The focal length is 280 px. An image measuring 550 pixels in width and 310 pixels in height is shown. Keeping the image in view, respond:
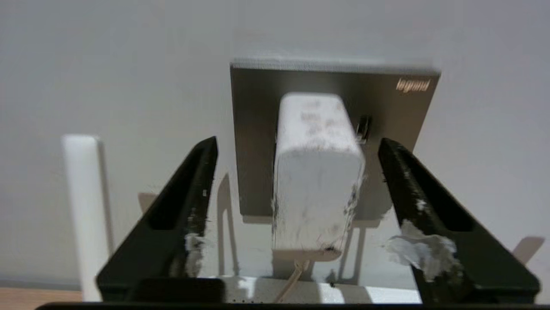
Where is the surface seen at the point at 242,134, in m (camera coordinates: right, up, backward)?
(-0.015, 0.012, -0.137)

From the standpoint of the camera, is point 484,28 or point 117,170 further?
point 117,170

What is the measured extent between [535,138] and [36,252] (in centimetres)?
34.5

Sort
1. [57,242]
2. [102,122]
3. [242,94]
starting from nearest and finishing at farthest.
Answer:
[242,94] < [102,122] < [57,242]

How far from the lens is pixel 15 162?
0.17m

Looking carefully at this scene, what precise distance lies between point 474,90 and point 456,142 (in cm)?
2.9

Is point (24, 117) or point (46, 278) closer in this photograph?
point (24, 117)

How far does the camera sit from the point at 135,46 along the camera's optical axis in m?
0.14

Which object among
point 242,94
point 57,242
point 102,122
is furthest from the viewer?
point 57,242

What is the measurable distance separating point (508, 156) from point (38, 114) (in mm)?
265

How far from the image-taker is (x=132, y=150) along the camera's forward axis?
163 millimetres

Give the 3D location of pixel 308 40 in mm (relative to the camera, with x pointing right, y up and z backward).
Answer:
(16, 56, -132)

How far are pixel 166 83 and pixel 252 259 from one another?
0.443 ft

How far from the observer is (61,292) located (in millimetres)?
231

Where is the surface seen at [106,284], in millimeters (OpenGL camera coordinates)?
(-38, -29, -63)

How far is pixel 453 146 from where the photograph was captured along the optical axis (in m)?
0.15

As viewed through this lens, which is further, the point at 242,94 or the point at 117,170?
the point at 117,170

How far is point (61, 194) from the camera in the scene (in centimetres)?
18.1

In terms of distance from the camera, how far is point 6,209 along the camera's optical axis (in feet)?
0.64

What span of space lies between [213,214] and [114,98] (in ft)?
0.29

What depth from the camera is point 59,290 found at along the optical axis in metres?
0.23

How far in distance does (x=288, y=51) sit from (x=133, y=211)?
5.63 inches

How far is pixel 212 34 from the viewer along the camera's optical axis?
0.433 ft
